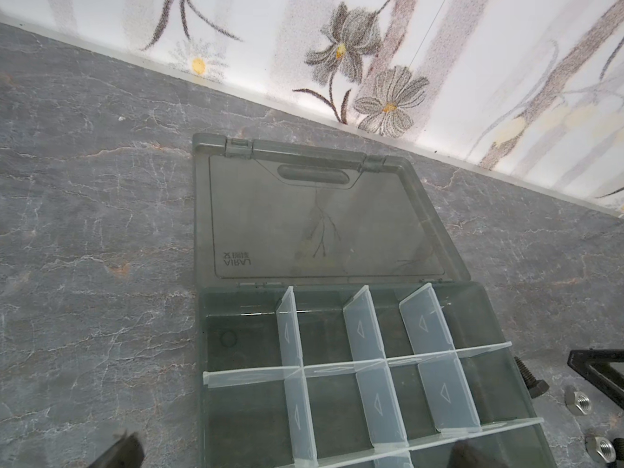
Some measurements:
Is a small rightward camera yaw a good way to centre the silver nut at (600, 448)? yes
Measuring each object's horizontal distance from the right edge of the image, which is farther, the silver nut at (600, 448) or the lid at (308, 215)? the lid
